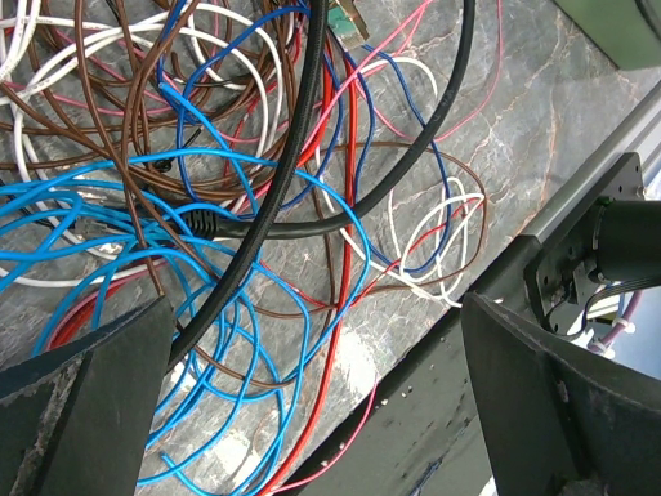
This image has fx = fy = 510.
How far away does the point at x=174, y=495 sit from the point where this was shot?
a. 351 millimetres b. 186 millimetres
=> b. 186 millimetres
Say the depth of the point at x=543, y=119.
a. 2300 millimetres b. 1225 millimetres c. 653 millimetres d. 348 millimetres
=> d. 348 millimetres
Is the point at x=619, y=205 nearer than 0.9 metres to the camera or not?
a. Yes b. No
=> a. Yes
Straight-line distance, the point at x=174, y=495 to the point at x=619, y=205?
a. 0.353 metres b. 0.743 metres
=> a. 0.353 metres
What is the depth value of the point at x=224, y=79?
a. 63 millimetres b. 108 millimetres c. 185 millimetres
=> c. 185 millimetres
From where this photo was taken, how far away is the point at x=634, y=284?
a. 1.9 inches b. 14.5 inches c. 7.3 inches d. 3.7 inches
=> b. 14.5 inches
